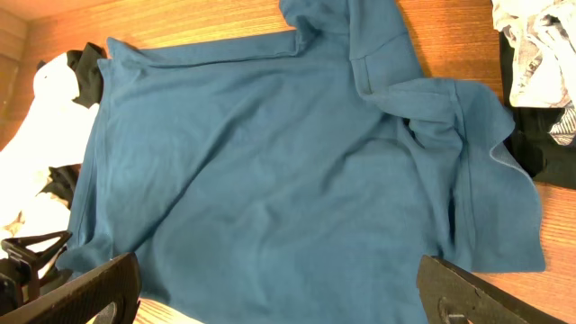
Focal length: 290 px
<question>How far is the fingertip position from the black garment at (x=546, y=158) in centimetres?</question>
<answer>Close to 29.9 centimeters.</answer>
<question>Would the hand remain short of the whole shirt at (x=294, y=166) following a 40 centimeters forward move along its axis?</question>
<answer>no</answer>
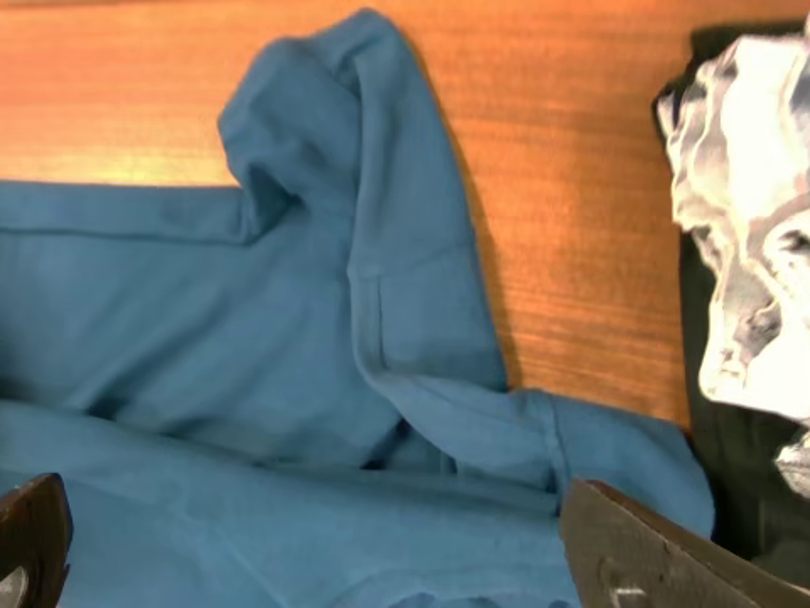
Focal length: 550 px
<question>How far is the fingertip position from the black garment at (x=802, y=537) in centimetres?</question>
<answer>Close to 24.2 centimeters.</answer>
